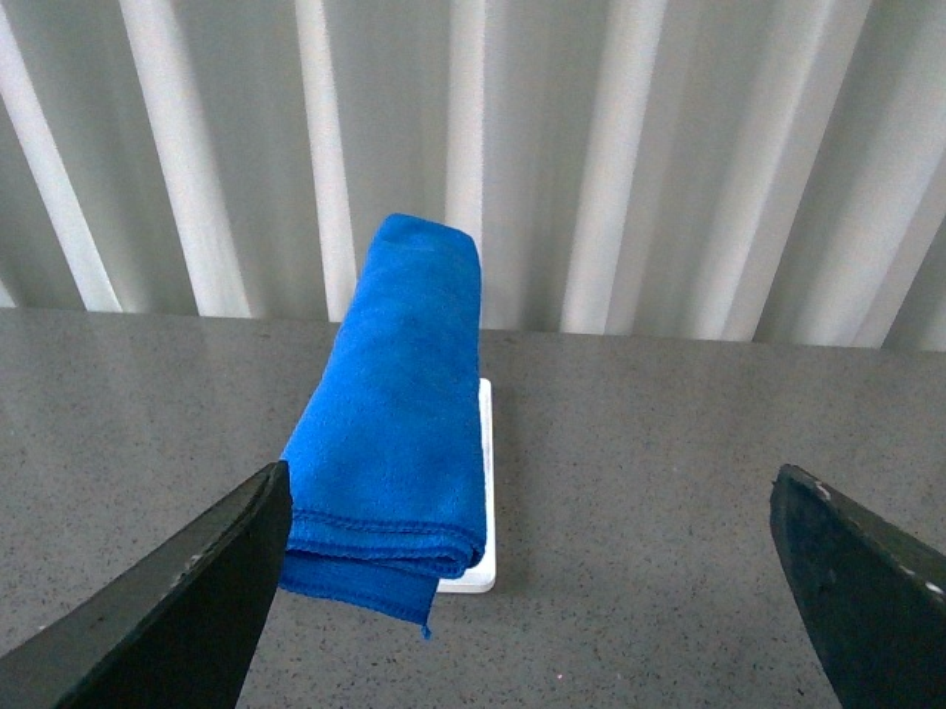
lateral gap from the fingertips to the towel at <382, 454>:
Left 5.3 cm.
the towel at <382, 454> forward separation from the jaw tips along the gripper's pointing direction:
15.1 cm.
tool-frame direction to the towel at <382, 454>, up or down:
Down.
